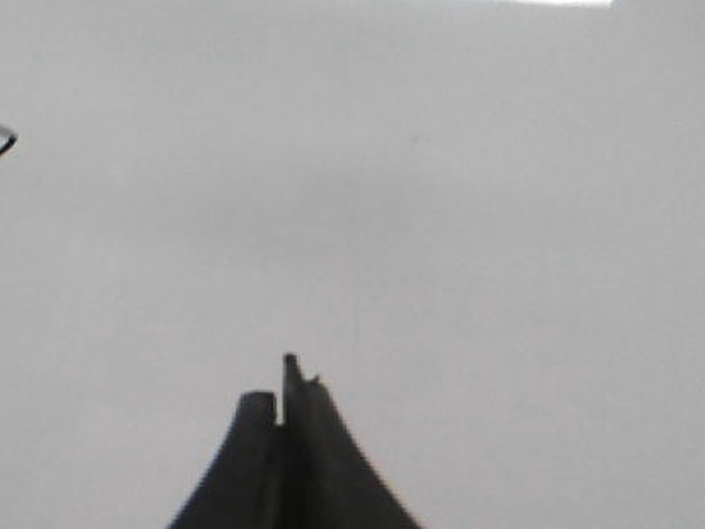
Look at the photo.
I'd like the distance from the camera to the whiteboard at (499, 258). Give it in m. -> 0.408 m
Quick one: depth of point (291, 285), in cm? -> 41.7 cm
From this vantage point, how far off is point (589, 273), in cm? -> 40.7 cm
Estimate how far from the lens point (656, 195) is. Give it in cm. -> 39.7 cm
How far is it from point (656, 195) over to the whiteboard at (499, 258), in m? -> 0.074 m
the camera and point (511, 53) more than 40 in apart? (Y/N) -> N
